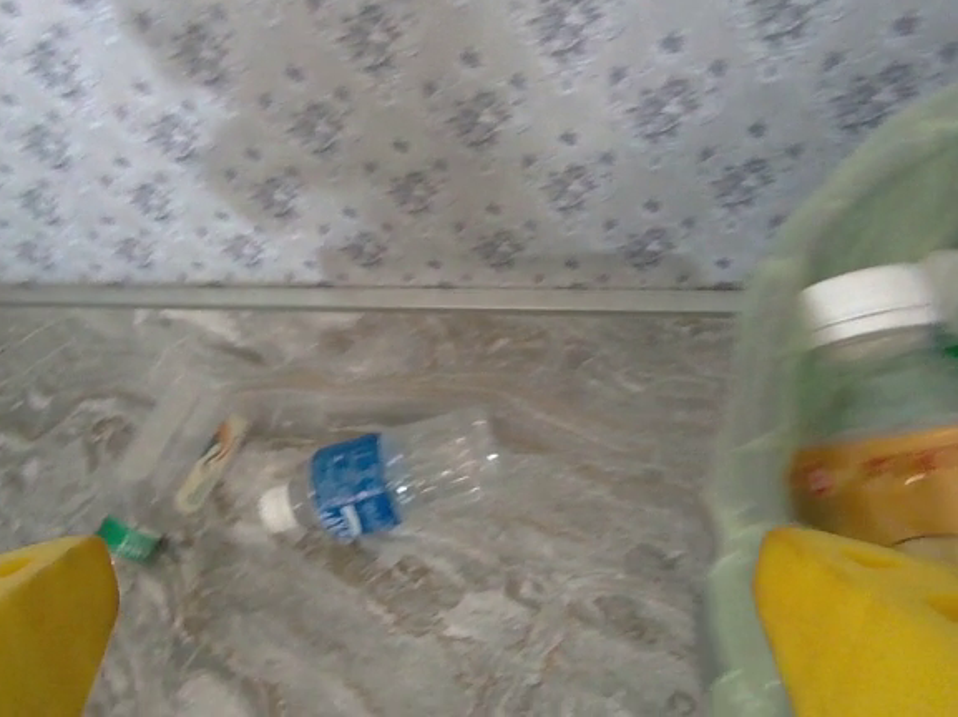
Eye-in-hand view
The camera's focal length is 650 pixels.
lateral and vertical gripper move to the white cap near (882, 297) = right: 11.9 centimetres; up: 0.5 centimetres
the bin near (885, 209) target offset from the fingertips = right: 14.0 centimetres; up: 1.8 centimetres; forward: 12.4 centimetres
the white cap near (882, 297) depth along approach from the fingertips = 8.6 centimetres
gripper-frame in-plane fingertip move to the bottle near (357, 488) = left: 4.5 centimetres; down: 19.8 centimetres
